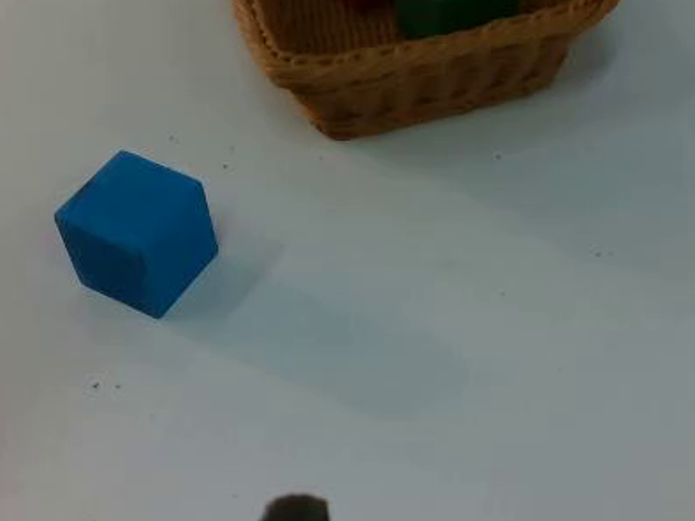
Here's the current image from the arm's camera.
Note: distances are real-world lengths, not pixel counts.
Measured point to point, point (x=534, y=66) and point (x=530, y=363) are 17.4 cm apart.
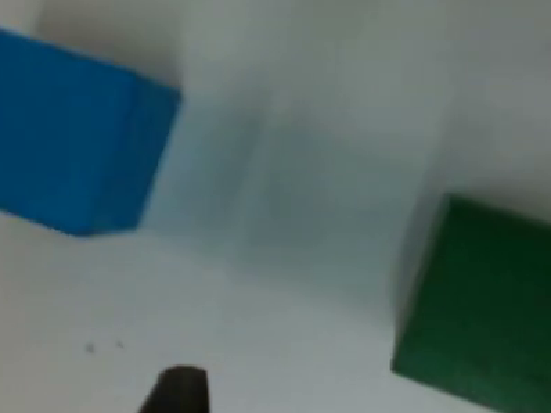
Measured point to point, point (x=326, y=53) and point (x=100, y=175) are 8.4 cm apart.
